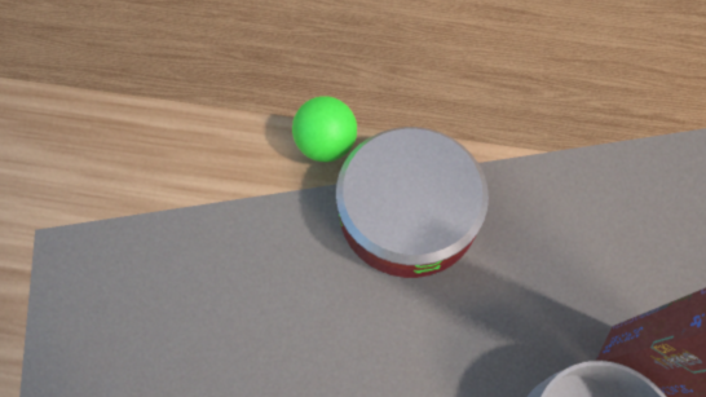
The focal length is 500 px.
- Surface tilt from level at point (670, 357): 90°
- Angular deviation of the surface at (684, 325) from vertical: 0°
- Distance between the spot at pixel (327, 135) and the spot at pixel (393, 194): 5.4 cm
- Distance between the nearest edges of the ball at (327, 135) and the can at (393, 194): 0.8 cm
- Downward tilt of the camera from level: 65°
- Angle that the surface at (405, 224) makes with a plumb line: 90°
